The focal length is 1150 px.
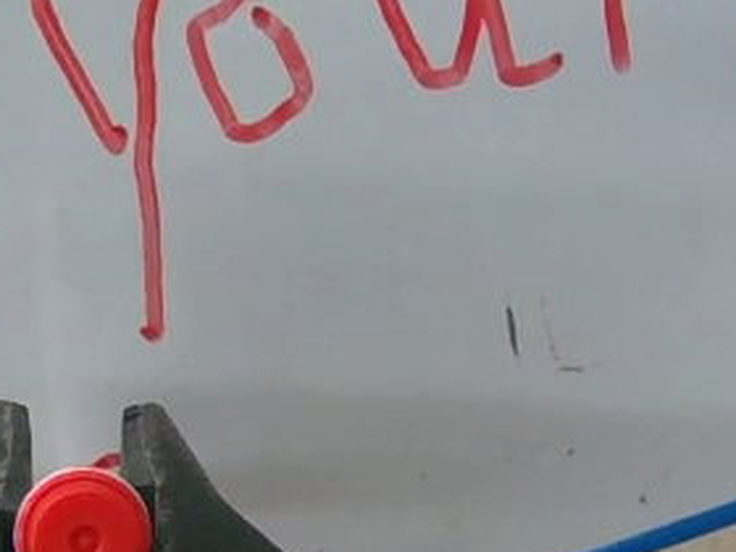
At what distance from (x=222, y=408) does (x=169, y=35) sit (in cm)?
6.9

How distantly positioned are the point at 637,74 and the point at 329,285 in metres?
0.056

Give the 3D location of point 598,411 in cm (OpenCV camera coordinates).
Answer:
(4.0, 2.5, 22.1)

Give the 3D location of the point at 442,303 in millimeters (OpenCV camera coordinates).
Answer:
(11, 5, 201)

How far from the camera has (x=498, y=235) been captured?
0.196 m

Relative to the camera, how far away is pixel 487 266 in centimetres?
19.9

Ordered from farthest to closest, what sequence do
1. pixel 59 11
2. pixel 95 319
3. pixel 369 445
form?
pixel 369 445
pixel 95 319
pixel 59 11

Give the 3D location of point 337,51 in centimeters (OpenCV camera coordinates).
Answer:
(-0.5, -3.3, 17.3)

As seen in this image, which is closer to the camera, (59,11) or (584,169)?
(59,11)

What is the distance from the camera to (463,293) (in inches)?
7.90

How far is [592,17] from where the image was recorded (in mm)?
180

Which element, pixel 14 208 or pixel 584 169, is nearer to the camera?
pixel 14 208

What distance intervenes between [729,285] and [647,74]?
0.147 ft

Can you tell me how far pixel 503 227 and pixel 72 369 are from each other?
0.075m

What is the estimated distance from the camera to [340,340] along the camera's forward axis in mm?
200

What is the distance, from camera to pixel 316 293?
194 mm

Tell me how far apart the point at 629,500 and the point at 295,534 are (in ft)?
0.212

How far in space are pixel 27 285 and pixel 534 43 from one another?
86 millimetres

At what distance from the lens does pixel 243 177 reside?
0.180 metres

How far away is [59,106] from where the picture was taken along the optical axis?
6.53 inches

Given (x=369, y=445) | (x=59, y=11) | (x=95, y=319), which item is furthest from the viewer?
(x=369, y=445)

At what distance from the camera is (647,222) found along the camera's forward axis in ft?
0.659
